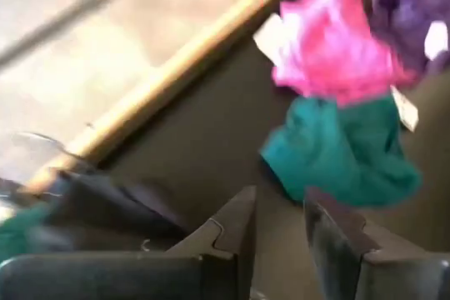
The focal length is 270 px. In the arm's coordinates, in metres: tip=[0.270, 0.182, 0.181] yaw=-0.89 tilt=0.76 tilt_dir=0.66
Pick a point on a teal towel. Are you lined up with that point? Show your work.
Teal towel: at (333, 151)
Spot straight below the gripper: (264, 243)
Error right in the picture ~ 0.066 m
Error up in the picture ~ 0.082 m
Picture right, in the arm's axes = (cos(yaw), sin(yaw)) = (cos(-0.89), sin(-0.89)) = (0.629, -0.777)
Picture up, in the arm's axes = (-sin(yaw), cos(yaw)) = (0.777, 0.629)
Move = error right * picture right + error up * picture up = 0.066 * (0.629, -0.777) + 0.082 * (0.777, 0.629) = (0.105, 0.000) m
Target = tip + move = (0.270, 0.182) + (0.105, 0.000) = (0.375, 0.182) m
Distance to move = sqrt(0.105**2 + 0.000**2) = 0.105 m
Lined up (within 0.02 m)? 0.105 >= 0.02, so no
